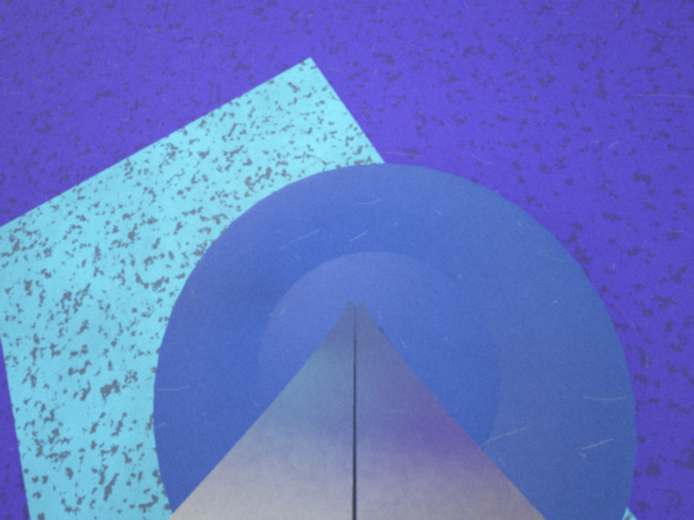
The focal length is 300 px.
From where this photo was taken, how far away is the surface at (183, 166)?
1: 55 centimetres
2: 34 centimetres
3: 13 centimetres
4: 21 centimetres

4

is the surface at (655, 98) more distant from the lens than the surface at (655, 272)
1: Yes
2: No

1

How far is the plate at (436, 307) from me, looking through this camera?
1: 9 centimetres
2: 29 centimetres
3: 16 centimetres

3

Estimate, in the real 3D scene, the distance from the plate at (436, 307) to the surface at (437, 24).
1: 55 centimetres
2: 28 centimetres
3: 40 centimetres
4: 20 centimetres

4

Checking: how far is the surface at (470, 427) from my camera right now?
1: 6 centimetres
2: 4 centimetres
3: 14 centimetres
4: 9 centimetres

3

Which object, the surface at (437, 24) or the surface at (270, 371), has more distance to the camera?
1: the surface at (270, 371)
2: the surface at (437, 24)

2

